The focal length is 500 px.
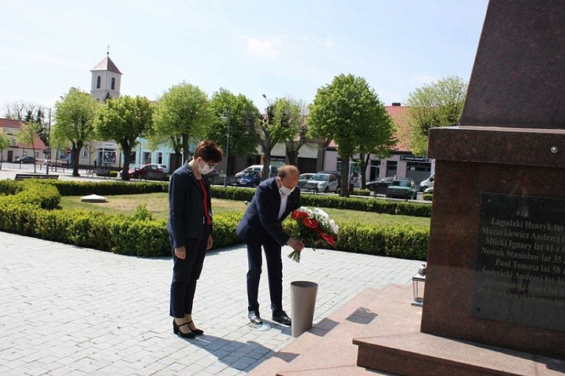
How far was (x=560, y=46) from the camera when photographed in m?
4.27

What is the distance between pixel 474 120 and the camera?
14.8ft

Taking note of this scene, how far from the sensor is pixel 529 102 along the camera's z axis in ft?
14.2

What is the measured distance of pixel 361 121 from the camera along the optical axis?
32.2 m

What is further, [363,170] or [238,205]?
[363,170]

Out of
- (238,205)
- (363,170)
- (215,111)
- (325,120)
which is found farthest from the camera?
(215,111)

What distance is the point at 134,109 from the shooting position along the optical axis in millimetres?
41906

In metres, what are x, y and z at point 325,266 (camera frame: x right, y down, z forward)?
(0.85, 1.53, 9.85)

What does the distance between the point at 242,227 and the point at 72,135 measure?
4200 centimetres

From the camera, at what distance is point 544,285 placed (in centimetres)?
398

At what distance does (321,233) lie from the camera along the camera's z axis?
5660mm

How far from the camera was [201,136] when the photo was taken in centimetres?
4441

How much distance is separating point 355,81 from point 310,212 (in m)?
29.6

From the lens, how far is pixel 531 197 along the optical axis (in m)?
4.02

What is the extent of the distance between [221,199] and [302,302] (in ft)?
74.3

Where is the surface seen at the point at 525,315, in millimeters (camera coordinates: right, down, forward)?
(1942, 1023, 4035)

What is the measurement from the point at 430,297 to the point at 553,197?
1262 mm

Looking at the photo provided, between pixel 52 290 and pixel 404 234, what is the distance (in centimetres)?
736

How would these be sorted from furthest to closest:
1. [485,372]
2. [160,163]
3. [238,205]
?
1. [160,163]
2. [238,205]
3. [485,372]

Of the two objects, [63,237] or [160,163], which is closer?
[63,237]

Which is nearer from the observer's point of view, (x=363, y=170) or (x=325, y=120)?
(x=325, y=120)

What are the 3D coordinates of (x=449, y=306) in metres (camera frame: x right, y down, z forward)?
(1.40, 0.99, 4.23)

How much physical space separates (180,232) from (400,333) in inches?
90.8
